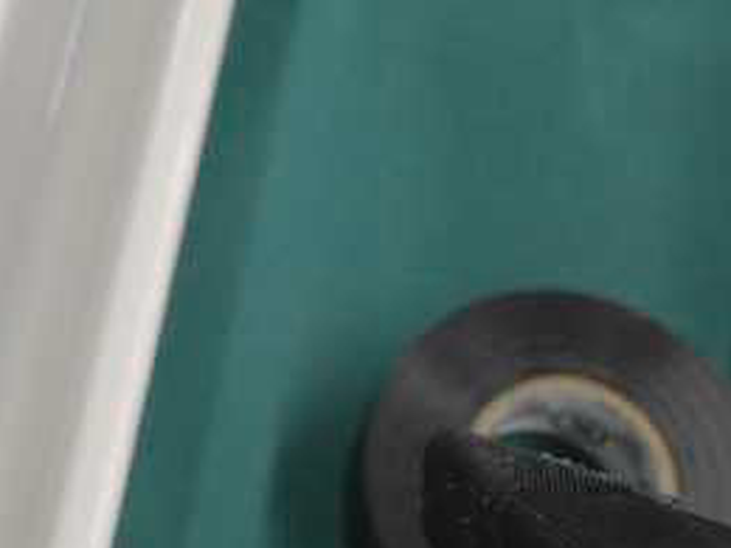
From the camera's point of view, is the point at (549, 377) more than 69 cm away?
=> No.
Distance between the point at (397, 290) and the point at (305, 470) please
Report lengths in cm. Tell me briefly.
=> A string stretched from the point at (397, 290) to the point at (305, 470) would measure 4.0 cm.
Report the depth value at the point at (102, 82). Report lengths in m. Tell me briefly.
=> From where the picture was taken, the point at (102, 82) is about 0.318 m away.
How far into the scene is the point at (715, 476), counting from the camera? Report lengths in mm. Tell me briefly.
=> The distance between the lens and the point at (715, 476) is 306 mm.
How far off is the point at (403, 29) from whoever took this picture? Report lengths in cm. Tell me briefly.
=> The point at (403, 29) lies at roughly 35.1 cm from the camera.
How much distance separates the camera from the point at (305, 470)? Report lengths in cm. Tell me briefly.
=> The point at (305, 470) appears at a camera distance of 30.8 cm.
